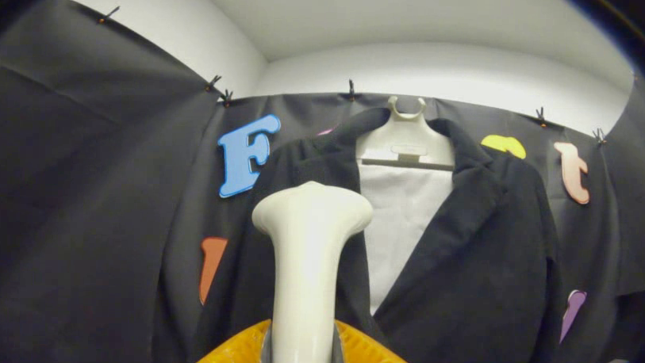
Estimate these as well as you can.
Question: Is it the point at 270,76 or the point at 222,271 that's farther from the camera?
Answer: point at 270,76

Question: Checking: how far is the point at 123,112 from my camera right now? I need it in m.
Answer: 0.636

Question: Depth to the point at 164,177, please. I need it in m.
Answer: 0.781

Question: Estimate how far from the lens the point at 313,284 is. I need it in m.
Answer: 0.121

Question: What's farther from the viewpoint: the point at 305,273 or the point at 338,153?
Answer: point at 338,153

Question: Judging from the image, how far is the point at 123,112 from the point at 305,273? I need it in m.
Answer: 0.900

